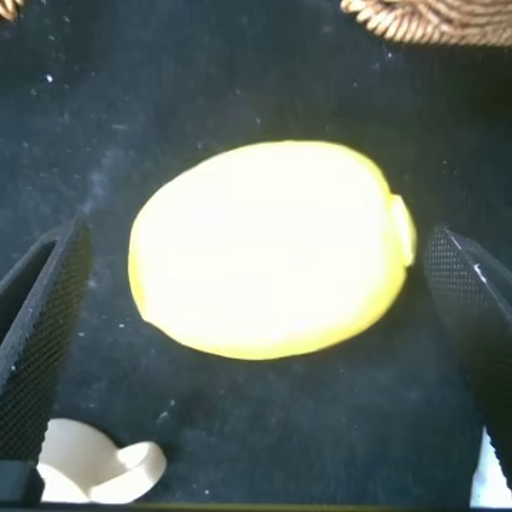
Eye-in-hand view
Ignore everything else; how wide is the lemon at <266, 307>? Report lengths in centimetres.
7.6 cm
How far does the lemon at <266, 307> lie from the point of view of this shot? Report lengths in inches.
4.6 in
